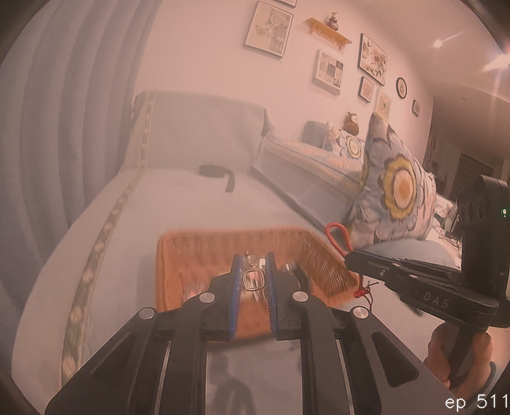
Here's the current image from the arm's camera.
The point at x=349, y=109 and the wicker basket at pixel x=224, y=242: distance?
174.8 centimetres.
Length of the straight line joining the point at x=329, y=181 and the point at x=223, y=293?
62.9 centimetres.
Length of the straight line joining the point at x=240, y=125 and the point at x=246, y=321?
105.4 centimetres.
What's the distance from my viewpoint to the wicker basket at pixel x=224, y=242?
33.0 centimetres.
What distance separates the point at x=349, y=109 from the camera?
144.9 centimetres.
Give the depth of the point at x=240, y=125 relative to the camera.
106.0 centimetres.
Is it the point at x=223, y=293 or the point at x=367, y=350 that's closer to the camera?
The point at x=367, y=350.
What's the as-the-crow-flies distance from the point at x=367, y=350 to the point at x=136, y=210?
54.9 centimetres.
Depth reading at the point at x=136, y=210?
46.2 centimetres.
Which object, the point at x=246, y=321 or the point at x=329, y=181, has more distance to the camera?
The point at x=329, y=181.
